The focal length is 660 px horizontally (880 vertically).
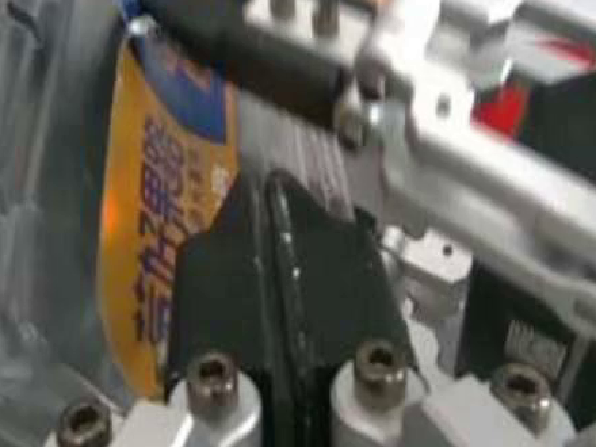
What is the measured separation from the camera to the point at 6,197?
0.449ft

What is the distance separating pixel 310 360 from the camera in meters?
0.10

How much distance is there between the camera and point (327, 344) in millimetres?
107

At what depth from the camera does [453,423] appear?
85 mm

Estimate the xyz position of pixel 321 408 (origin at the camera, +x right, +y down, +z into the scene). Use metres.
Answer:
(0.003, 0.022, 0.105)

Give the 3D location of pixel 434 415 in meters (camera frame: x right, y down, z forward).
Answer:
(0.016, 0.018, 0.086)

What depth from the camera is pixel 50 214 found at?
144mm

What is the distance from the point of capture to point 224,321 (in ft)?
0.36

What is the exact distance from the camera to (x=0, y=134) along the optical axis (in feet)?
0.45

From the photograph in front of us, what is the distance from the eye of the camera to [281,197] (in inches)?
5.58

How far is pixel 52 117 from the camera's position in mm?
153
